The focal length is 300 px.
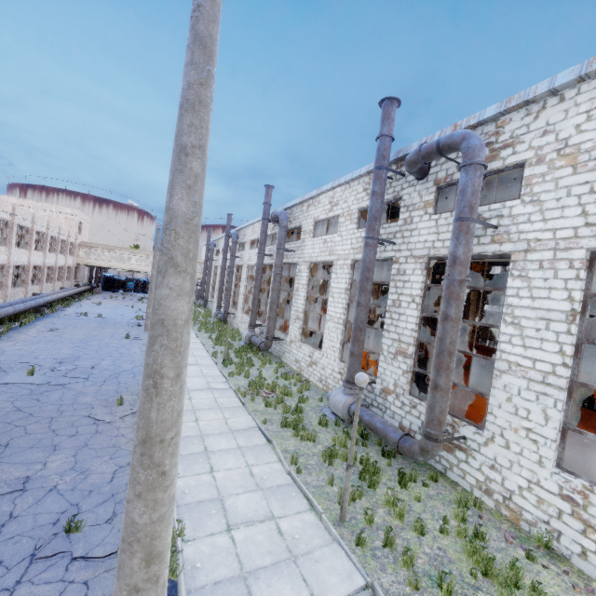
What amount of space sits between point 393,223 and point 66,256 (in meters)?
44.9

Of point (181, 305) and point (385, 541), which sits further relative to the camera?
point (385, 541)

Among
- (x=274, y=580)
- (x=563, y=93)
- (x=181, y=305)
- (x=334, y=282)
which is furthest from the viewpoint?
(x=334, y=282)

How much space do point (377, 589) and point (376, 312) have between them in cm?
3555

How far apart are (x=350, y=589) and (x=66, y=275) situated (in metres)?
49.0

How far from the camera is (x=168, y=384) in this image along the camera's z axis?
2.82m

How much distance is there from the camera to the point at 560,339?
23.3ft

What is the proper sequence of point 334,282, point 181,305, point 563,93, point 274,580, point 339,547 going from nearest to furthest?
point 181,305 < point 274,580 < point 339,547 < point 563,93 < point 334,282

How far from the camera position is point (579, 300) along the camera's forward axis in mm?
6859

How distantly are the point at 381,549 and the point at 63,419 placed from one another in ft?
33.0

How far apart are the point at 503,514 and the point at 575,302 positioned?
5.74 m

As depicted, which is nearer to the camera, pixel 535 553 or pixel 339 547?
pixel 339 547

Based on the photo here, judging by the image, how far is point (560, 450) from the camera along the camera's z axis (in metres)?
7.01

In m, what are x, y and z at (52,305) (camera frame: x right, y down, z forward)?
(-24.84, 0.80, 30.17)

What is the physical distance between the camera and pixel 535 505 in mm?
7211

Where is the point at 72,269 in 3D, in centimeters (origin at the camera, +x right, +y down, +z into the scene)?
(-3353, -422, 4425)

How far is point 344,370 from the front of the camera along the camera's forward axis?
1448 centimetres

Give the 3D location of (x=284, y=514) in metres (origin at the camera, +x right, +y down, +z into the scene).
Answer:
(-0.31, 4.99, 6.87)

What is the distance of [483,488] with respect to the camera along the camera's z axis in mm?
8281

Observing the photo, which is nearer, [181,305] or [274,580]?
[181,305]

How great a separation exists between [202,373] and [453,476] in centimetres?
1204

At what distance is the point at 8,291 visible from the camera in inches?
965

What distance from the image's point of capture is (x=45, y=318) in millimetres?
24875
